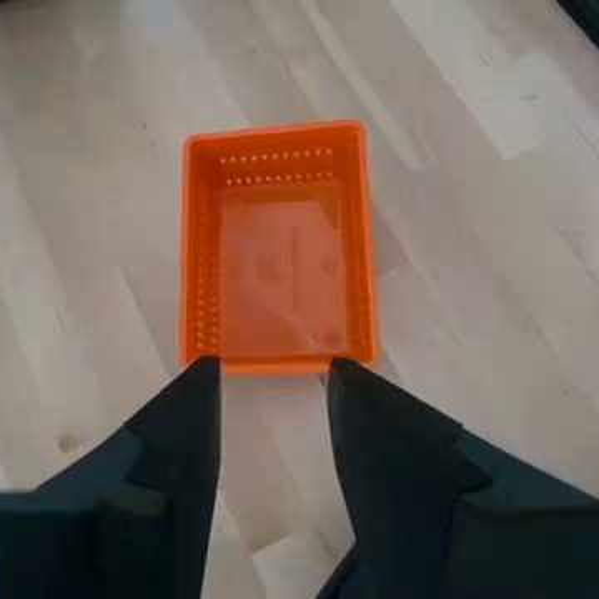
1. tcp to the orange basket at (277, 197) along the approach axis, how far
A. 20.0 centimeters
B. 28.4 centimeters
B
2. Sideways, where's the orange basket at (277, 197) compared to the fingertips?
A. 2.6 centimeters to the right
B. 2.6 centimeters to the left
A
